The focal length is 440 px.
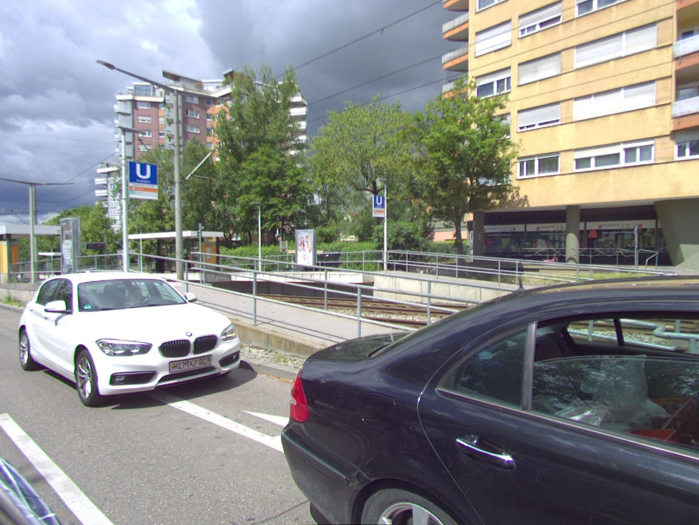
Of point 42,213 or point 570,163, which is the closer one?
point 570,163

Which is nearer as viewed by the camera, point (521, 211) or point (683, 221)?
point (683, 221)

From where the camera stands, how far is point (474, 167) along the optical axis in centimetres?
2343

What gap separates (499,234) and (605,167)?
899 centimetres

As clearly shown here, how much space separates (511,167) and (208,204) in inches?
1513

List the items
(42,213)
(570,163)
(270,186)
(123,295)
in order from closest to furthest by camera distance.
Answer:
(123,295) < (570,163) < (42,213) < (270,186)

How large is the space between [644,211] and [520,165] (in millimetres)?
7451

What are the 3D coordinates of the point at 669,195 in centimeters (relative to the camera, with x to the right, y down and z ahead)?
(1560, -315, 2101)

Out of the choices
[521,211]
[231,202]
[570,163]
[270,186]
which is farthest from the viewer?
[231,202]

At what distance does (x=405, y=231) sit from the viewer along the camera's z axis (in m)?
30.0

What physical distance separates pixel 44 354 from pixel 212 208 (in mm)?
55253

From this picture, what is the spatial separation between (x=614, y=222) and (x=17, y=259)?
32802 millimetres

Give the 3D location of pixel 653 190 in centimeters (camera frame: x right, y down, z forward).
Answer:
(1512, -348, 2145)

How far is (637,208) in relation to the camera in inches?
1004

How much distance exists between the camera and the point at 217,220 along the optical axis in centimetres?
5369

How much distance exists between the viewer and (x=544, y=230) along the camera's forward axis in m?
28.7

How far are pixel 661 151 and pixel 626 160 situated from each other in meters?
1.59

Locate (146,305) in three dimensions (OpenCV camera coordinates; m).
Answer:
(-2.65, 0.54, 5.74)

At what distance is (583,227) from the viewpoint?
27237mm

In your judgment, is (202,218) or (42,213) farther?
(202,218)

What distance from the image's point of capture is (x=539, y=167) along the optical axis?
25.9 metres

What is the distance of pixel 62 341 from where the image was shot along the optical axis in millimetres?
5248

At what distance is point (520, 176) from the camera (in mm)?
27050
